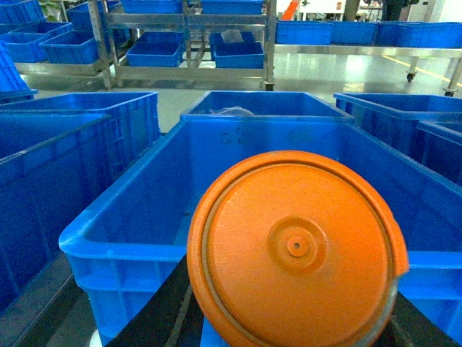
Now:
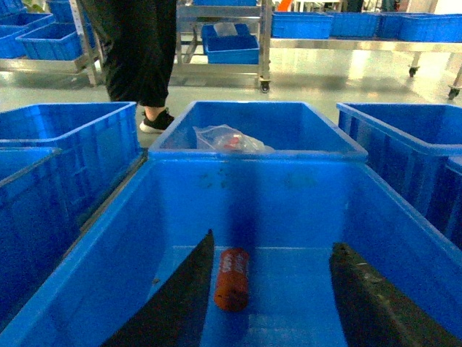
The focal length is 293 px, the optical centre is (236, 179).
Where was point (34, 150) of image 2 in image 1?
[89, 115]
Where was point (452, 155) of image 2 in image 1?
[422, 119]
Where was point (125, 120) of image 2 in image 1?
[149, 105]
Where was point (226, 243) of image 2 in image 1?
hidden
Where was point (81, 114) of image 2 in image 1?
[110, 102]
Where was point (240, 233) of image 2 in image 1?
hidden
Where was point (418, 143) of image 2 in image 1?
[396, 111]
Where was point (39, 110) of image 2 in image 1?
[74, 98]
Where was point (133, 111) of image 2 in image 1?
[156, 99]
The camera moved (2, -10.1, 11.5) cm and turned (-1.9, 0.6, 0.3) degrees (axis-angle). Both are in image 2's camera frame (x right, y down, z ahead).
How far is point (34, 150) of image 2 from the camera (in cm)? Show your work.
Same point in image 1: (89, 115)
Lens distortion: small
With the camera's turn undone = (89, 115) rotated by (1.9, -0.6, -0.3) degrees = (84, 105)
Parallax in x = 84 - 34 = 50 px
Pixels from centre = 84 - 236 = -152 px
Depth = (focal length · move right - pixels from centre · move ahead) / parallax = (293 · 2 - (-152) · 11.5) / 50 = (586 - (-1748)) / 50 = 2334 / 50 = 46.7 cm
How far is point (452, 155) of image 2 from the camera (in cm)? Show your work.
Same point in image 1: (422, 119)
Lens distortion: small
With the camera's turn undone = (422, 119) rotated by (1.9, -0.6, -0.3) degrees = (419, 108)
Parallax in y = 108 - 155 = -47 px
Pixels from centre = 108 - 179 = -71 px
Depth = (focal length · move down - pixels from centre · move ahead) / parallax = (293 · (-10.1) - (-71) · 11.5) / (-47) = (-2959.3 - (-816.5)) / (-47) = -2142.8 / (-47) = 45.6 cm
